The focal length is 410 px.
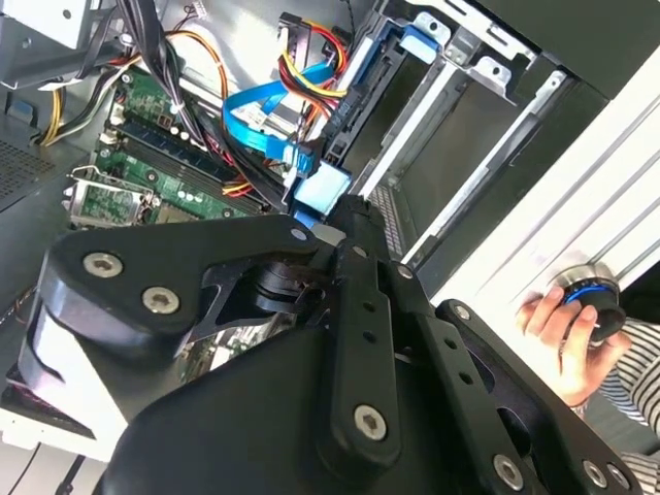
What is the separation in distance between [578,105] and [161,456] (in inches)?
7.98

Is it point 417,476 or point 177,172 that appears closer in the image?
point 417,476

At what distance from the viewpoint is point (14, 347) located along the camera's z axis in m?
0.342

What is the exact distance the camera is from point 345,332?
0.262ft

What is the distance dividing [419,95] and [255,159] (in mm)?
140

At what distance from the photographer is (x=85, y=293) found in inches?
2.51

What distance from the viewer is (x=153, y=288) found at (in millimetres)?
72

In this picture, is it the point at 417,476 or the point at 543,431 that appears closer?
the point at 417,476

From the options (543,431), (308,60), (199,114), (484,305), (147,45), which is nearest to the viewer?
(543,431)

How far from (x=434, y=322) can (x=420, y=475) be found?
0.040 m

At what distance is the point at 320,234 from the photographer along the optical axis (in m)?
0.129

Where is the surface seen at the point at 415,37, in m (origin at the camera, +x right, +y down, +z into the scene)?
(0.038, -0.090, 0.176)

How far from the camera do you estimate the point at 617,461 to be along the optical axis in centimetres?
8.5

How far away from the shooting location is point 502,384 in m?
0.102

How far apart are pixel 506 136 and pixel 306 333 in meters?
0.158

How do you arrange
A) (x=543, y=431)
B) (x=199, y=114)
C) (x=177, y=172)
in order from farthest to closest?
(x=177, y=172) → (x=199, y=114) → (x=543, y=431)

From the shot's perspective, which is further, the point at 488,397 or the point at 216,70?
the point at 216,70

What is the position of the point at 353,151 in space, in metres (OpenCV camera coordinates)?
(0.013, -0.050, 0.215)

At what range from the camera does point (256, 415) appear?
2.48 inches

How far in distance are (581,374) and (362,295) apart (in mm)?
425

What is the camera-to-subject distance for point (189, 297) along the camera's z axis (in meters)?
0.074

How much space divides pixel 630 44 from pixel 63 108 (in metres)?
0.375

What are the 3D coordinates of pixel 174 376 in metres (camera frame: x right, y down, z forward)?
(-0.027, 0.023, 0.072)
